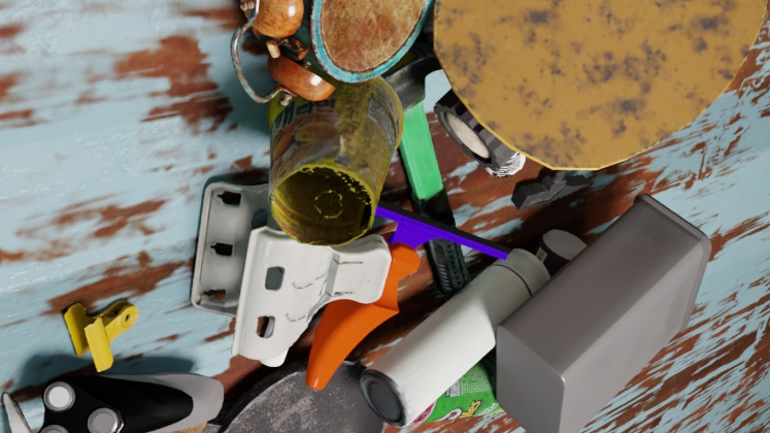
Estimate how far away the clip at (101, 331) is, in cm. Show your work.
Edge pixels: (62, 316), (139, 315)
Physical size across the view ≈ 5.5 cm
Apparent size = √((139 - 62)² + (316 - 315)²) = 77 px
Focal length ≈ 950 px
Distance = focal length × physical size / apparent size = 950 × 5.5 / 77 = 67.9 cm
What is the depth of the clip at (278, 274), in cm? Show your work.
Edge pixels: (192, 274), (387, 273)
Physical size across the view ≈ 14.5 cm
Apparent size = √((387 - 192)² + (274 - 273)²) = 195 px
Distance = focal length × physical size / apparent size = 950 × 14.5 / 195 = 70.6 cm
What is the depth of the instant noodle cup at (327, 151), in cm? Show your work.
Edge pixels: (341, 82), (339, 245)
Physical size across the view ≈ 11.0 cm
Apparent size = √((341 - 339)² + (245 - 82)²) = 163 px
Distance = focal length × physical size / apparent size = 950 × 11.0 / 163 = 64.1 cm
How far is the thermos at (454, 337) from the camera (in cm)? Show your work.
Edge pixels: (374, 410), (540, 260)
Physical size across the view ≈ 22.3 cm
Apparent size = √((540 - 374)² + (410 - 260)²) = 224 px
Distance = focal length × physical size / apparent size = 950 × 22.3 / 224 = 94.6 cm
